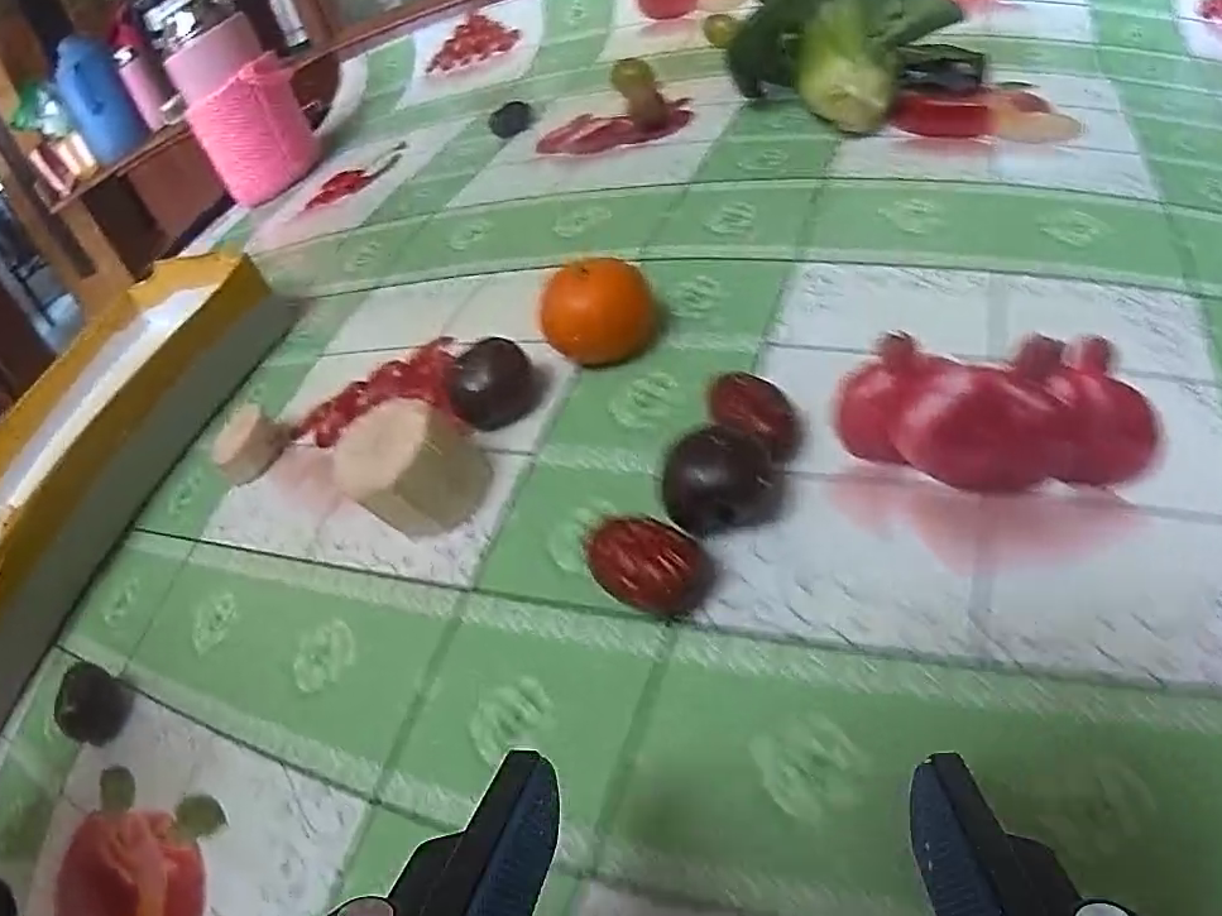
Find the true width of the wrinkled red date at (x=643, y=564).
2 cm
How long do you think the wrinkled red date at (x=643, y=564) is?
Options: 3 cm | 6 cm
3 cm
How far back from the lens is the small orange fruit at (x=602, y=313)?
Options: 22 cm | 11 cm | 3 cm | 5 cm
22 cm
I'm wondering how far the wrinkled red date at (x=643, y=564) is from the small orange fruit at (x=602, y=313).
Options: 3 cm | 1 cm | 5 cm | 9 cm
9 cm
